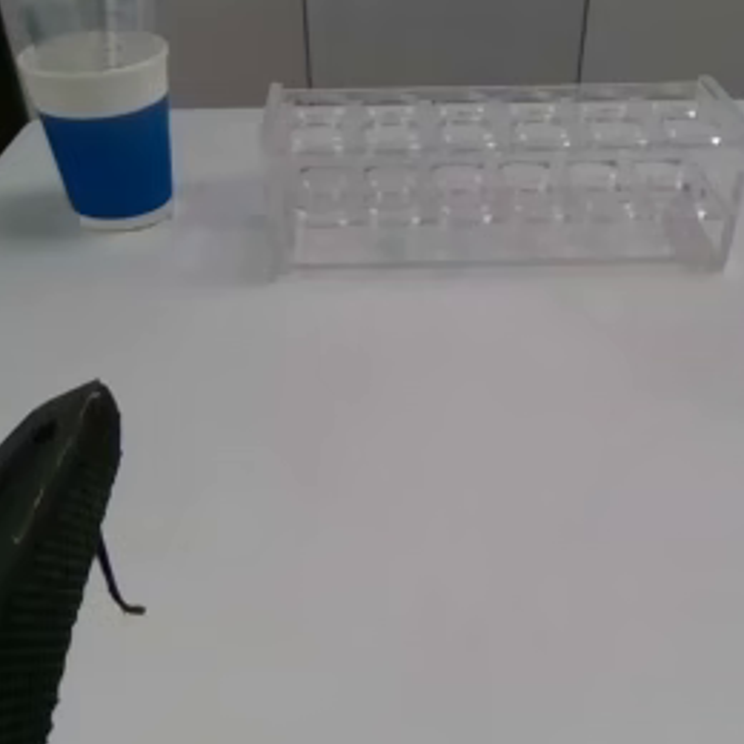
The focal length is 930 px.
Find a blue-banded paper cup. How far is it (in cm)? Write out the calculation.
Pixel: (93, 72)
Opposite edges: (92, 32), (99, 226)
Size in pixels = √((99 - 92)² + (226 - 32)²) = 194 px
Real size ≈ 10.1 cm
Distance from the camera = focal length · real size / size in pixels = 930 · 10.1 / 194 = 48.4 cm
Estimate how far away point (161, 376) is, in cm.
41.9
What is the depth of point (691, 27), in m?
1.202
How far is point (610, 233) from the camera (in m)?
0.478
